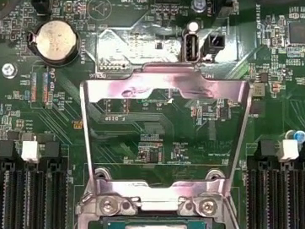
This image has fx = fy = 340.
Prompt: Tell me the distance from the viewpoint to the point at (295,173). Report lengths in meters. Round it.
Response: Roughly 0.16 m.

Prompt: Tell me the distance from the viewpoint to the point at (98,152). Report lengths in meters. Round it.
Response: Roughly 0.16 m.

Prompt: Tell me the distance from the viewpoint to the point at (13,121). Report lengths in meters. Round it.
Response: Roughly 0.16 m.

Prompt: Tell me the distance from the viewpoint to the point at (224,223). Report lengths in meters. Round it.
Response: Roughly 0.16 m.

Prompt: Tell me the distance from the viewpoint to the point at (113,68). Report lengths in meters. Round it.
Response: Roughly 0.17 m.

